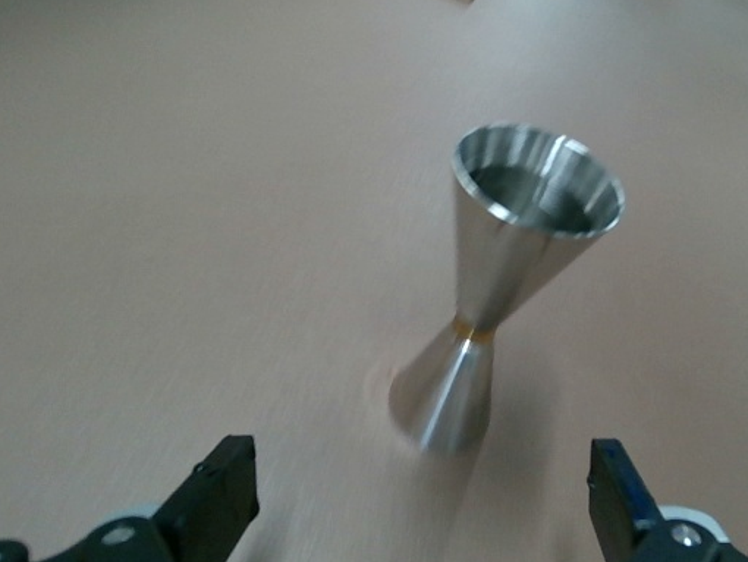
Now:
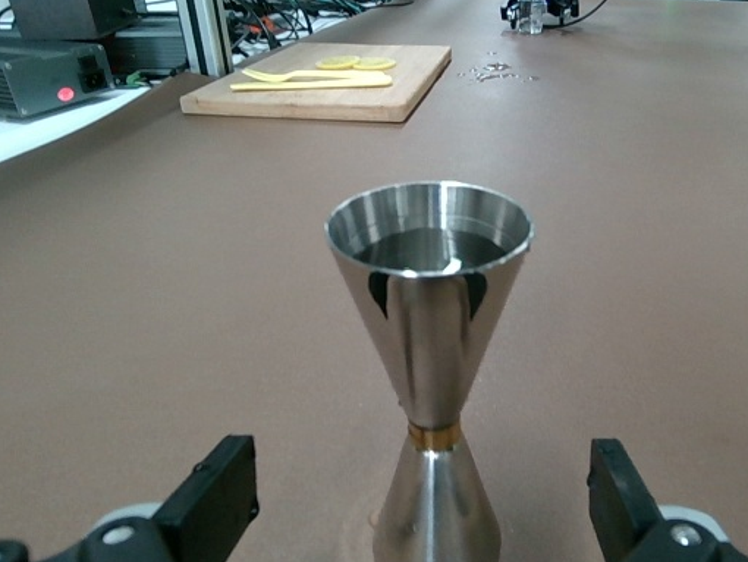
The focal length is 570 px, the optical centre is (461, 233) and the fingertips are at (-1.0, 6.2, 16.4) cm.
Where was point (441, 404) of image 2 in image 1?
[489, 315]
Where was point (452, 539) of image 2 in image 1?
[457, 409]
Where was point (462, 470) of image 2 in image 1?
[484, 365]
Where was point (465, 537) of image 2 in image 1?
[467, 411]
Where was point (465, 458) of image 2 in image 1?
[489, 357]
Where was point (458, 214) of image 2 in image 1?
[562, 172]
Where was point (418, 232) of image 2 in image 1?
[523, 173]
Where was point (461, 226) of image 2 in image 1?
[561, 184]
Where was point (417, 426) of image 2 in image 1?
[462, 321]
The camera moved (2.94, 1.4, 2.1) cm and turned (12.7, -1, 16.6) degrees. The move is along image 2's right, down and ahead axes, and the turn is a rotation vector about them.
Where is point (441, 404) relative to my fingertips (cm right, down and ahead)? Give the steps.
Match in image 1: (489, 315)
Lens distortion: small
Corrected for the turn = (489, 315) rotated by (-12.7, 1, -16.6) degrees = (543, 435)
Parallax in x = 543 − 441 = 102 px
Pixels from centre = 543 − 461 = 82 px
Depth = (focal length × move right − pixels from centre × move ahead) ÷ parallax = (570 × 2.94 − 82 × 2.1) ÷ 102 = (1675.8 − 172.2) ÷ 102 = 1503.6 ÷ 102 = 14.7 cm
Right of the camera = (x − centre x) × depth ÷ focal length = (441 − 461) × 14.7 ÷ 570 = -0.5 cm
Down from the camera = (y − centre y) × depth ÷ focal length = (404 − 233) × 14.7 ÷ 570 = 4.4 cm
From the fingertips = (right, down, depth) − fingertips = (-0.5, 4.4, 14.7) − (-1.0, 6.2, 16.4) = (0.5, -1.8, -1.7) cm
Between the fingers? no
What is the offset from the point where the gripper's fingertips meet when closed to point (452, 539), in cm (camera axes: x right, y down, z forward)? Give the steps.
Match in image 1: (457, 409)
Lens distortion: small
Corrected for the turn = (457, 409) rotated by (-12.7, 1, -16.6) degrees = (542, 550)
Parallax in x = 542 − 452 = 90 px
Pixels from centre = 542 − 461 = 81 px
Depth = (focal length × move right − pixels from centre × move ahead) ÷ parallax = (570 × 2.94 − 81 × 2.1) ÷ 90 = (1675.8 − 170.1) ÷ 90 = 1505.7 ÷ 90 = 16.7 cm
Right of the camera = (x − centre x) × depth ÷ focal length = (452 − 461) × 16.7 ÷ 570 = -0.3 cm
Down from the camera = (y − centre y) × depth ÷ focal length = (539 − 233) × 16.7 ÷ 570 = 9.0 cm
From the fingertips = (right, down, depth) − fingertips = (-0.3, 9.0, 16.7) − (-1.0, 6.2, 16.4) = (0.7, 2.8, 0.3) cm
Between the fingers? no
